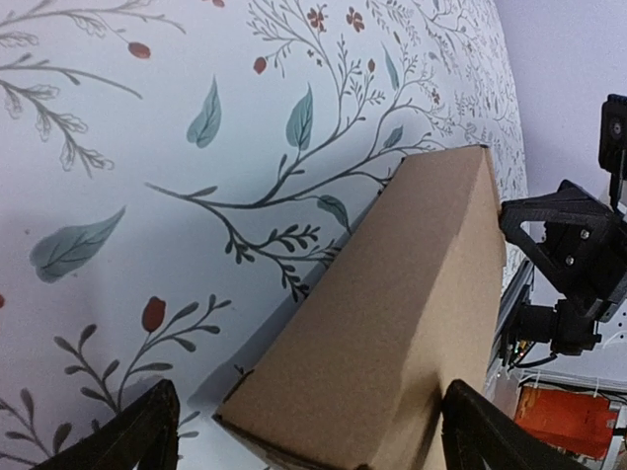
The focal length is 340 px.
[request] If you measured from the camera, would the surface at 434,216 or the box seen at 392,324 be closer?
[reply] The box seen at 392,324
[request] Can you tell how far the surface at 443,369 is from the camera (cm)?
[reply] 10.0 centimeters
[request] Do you think the surface at 595,200 or the surface at 42,295 is closer to the camera?
[reply] The surface at 42,295
[request] The surface at 356,109 vs the surface at 37,298: is the first one nearer the camera? Reply YES or NO.
[reply] NO
[request] How far from the box seen at 392,324 is the surface at 434,216 (cm)?
[reply] 5.9 centimeters
[request] how far away is the surface at 378,85 from the camera in this shot
Measure in cm.
[reply] 18.0 centimeters
[request] What's the length of the vector from the surface at 37,298 to the surface at 356,109 (cm)?
[reply] 16.1 centimeters
